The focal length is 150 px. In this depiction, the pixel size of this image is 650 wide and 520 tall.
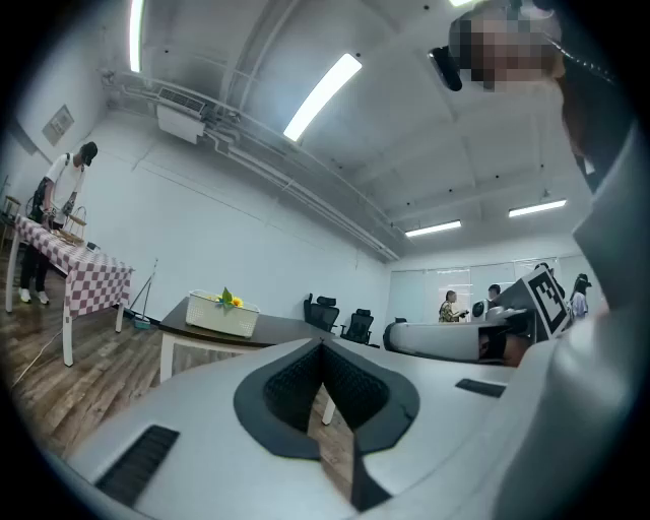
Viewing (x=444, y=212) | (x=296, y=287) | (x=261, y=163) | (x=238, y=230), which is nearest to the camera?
(x=261, y=163)

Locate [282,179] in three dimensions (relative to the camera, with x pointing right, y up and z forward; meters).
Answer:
(-0.683, 1.326, 2.275)

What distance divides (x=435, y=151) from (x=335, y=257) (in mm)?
2962

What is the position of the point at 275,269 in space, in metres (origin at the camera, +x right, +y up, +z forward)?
(-0.870, -0.159, 2.634)

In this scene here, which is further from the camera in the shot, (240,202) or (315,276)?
(315,276)

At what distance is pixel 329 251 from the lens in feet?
11.248

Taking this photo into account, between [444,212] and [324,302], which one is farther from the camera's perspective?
[444,212]

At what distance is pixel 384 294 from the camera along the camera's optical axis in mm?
4372

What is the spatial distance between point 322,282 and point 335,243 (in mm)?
999

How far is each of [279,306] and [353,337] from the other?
173.8cm

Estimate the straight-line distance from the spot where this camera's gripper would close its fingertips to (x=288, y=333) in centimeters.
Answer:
98.3

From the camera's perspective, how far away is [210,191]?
2.035m

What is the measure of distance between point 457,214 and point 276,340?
4557mm

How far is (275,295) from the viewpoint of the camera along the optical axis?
258.3 centimetres

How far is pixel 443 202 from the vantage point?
2810mm

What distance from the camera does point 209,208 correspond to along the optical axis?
79.72 inches

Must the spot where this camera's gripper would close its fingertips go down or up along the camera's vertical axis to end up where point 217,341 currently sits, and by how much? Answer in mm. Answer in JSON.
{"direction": "down", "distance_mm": 289}

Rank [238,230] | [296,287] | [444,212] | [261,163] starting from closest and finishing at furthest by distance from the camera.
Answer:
[261,163], [238,230], [296,287], [444,212]

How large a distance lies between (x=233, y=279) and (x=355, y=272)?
2794 mm

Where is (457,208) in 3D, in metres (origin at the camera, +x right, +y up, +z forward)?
(3.184, 1.252, 2.905)

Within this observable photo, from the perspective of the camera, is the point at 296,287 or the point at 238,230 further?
the point at 296,287

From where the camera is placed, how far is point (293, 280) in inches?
110.75

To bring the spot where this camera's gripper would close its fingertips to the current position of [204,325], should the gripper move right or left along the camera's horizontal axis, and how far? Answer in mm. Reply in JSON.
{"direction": "left", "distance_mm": 546}

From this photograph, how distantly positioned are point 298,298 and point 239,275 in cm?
113.5

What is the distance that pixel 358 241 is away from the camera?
4.083 m

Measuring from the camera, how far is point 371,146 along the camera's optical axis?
2391mm

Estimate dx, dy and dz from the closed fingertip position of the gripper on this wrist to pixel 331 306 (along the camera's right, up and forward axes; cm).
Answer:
(10.4, -71.5, 240.5)
